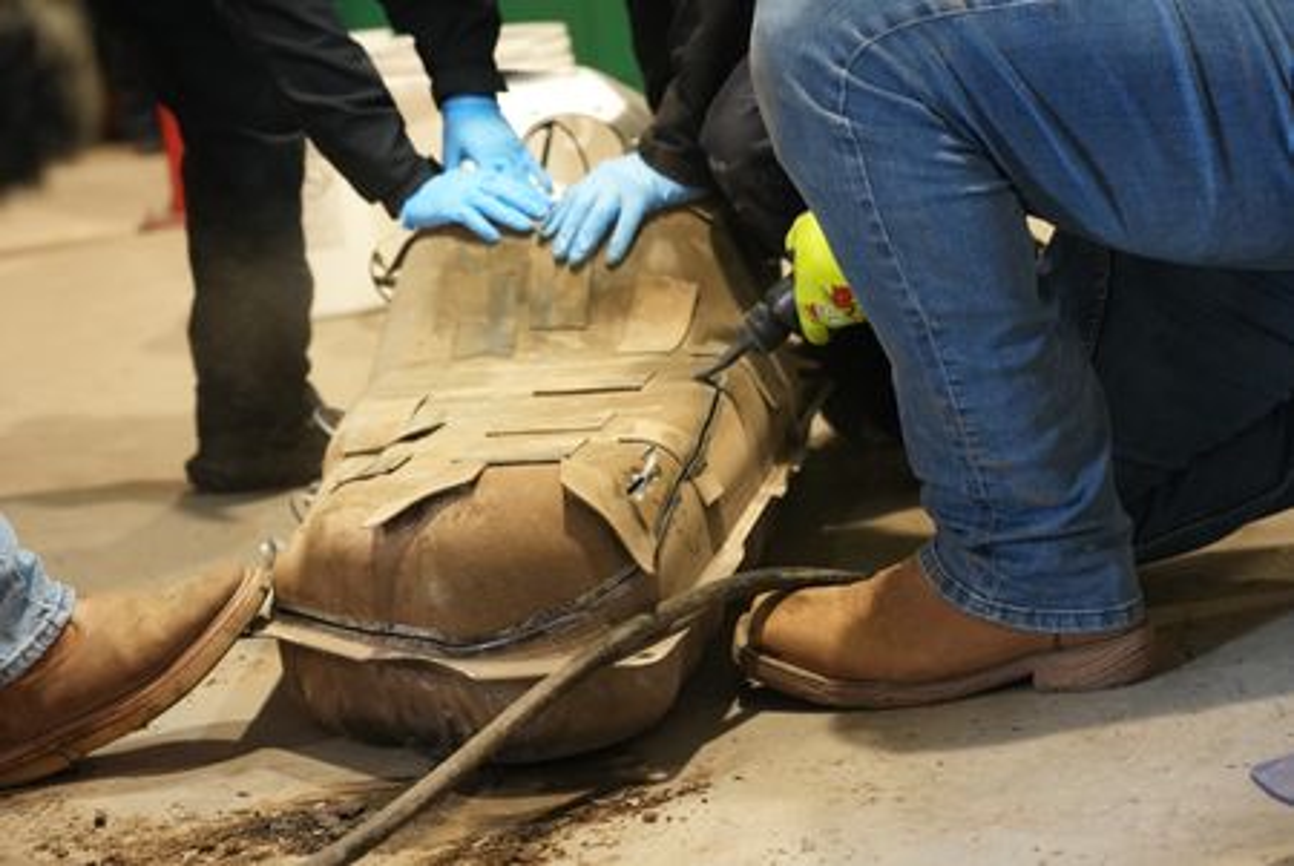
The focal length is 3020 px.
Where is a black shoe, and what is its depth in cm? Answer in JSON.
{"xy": [263, 458], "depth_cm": 321.2}
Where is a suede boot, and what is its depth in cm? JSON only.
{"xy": [915, 645], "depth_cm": 231.5}
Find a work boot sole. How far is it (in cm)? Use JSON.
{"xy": [915, 694], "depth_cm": 233.4}
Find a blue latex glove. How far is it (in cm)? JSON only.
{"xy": [611, 208], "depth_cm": 268.1}
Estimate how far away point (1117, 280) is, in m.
2.401
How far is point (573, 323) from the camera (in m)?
2.649
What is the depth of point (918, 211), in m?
2.183
